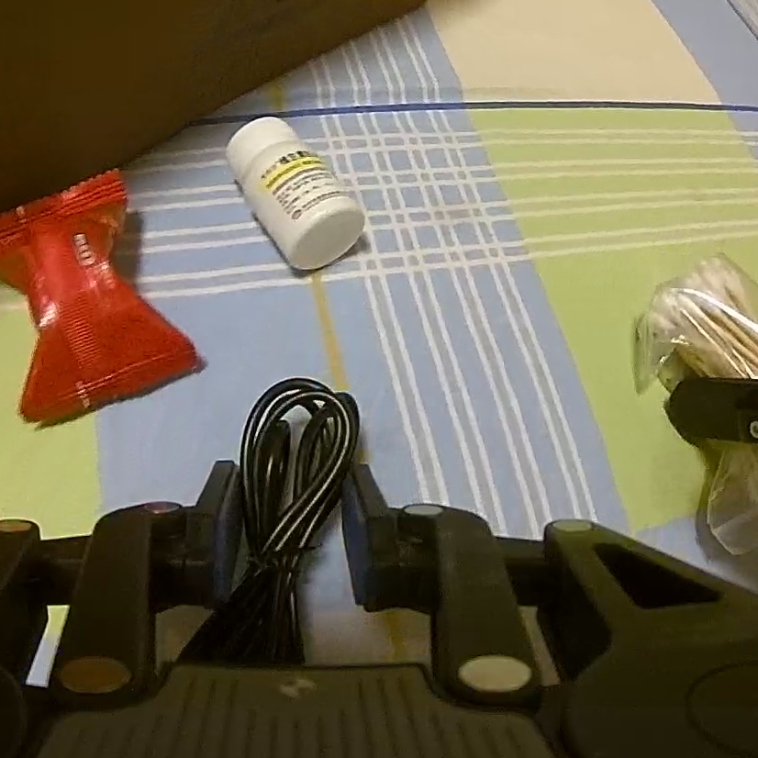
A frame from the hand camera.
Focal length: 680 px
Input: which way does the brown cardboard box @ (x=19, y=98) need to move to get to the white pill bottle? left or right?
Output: right
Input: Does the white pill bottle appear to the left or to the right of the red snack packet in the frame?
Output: right
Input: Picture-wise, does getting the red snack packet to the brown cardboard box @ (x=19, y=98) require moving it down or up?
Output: up
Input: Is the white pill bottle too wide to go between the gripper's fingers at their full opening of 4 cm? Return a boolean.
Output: false
